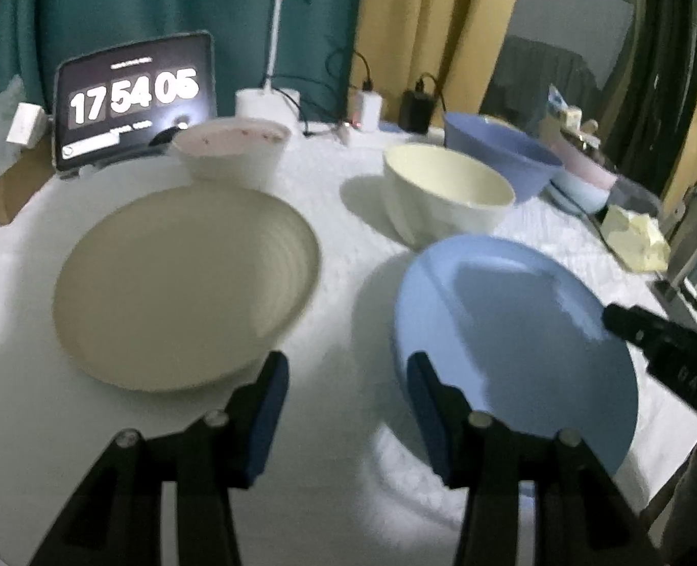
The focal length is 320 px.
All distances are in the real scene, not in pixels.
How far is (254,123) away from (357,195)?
5.80 inches

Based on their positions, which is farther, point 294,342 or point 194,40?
point 194,40

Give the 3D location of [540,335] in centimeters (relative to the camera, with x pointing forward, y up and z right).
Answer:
(19.6, -3.8, 14.0)

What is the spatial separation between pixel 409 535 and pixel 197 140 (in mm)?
377

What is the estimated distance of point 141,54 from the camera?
27.3cm

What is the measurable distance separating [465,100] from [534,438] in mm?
541

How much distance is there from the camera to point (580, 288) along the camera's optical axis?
0.208m

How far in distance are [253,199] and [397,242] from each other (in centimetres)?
12.6

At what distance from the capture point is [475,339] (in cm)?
18.7

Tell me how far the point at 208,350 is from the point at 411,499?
134 mm

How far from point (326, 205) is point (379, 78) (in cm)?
28.5

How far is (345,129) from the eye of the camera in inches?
16.49

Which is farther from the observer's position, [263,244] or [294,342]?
[263,244]

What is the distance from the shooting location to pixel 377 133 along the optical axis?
414 millimetres

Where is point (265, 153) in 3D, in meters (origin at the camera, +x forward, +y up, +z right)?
(0.250, 0.113, -0.072)

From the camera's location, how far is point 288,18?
34.2cm

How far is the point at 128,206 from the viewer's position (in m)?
0.209

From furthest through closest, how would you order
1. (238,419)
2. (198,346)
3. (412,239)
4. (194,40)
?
(194,40) > (412,239) > (198,346) > (238,419)

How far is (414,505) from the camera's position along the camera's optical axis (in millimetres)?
121

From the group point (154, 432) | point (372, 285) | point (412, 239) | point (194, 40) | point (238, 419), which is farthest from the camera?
point (194, 40)

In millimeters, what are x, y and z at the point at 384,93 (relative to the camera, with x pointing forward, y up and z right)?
(438, 306, 59)

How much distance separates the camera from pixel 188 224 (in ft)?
0.756

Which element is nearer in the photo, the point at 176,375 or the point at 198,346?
the point at 176,375
